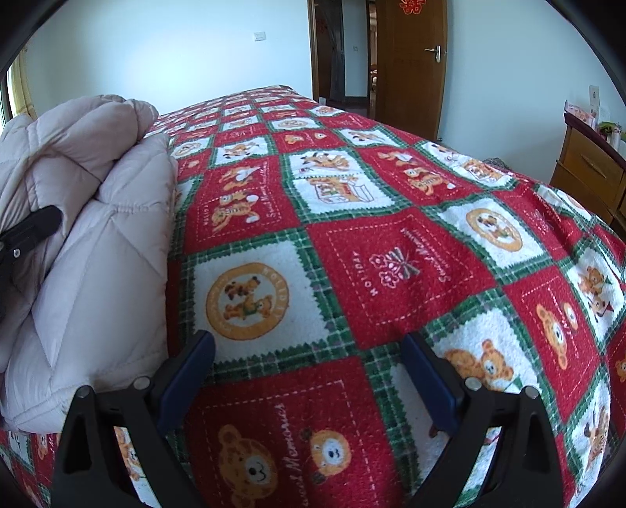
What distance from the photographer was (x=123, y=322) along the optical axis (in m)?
0.08

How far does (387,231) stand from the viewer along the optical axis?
0.545 ft

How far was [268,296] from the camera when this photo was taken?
13.5 cm

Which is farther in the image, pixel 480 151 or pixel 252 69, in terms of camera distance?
pixel 252 69

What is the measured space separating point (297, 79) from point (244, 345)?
230.9cm

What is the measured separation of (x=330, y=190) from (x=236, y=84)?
2085 mm

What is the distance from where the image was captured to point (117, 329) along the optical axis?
75 mm

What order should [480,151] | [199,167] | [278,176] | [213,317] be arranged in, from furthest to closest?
1. [480,151]
2. [199,167]
3. [278,176]
4. [213,317]

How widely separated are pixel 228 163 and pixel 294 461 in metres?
0.30

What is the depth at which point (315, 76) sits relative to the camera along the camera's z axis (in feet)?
5.50

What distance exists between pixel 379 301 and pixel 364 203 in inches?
3.86

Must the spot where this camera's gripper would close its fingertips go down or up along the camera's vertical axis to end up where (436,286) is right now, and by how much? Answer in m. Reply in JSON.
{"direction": "up", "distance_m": 0.025}

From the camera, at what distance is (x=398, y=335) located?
0.11 m

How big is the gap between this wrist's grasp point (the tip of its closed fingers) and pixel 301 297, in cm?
2.0

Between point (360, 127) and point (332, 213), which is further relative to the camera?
point (360, 127)

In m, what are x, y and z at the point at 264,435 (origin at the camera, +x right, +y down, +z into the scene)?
(-0.018, 0.074, 0.085)

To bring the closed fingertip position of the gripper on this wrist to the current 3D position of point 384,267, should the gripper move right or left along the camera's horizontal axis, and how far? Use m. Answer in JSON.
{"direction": "right", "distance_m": 0.047}

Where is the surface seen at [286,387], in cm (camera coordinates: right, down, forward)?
(-0.9, 5.6, 10.0)

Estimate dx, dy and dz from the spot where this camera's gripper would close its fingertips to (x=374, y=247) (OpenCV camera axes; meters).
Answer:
(0.044, -0.049, 0.026)

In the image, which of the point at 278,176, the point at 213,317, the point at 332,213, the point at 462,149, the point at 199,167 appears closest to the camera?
the point at 213,317

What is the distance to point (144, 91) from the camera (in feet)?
4.11

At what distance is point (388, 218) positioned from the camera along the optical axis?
0.579 feet

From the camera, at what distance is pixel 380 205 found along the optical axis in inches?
7.49

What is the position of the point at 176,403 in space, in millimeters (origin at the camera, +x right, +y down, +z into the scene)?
(-46, 49, 66)

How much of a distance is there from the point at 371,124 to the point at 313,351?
404mm

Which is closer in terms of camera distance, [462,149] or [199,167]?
[199,167]

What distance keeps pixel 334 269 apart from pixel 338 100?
3925mm
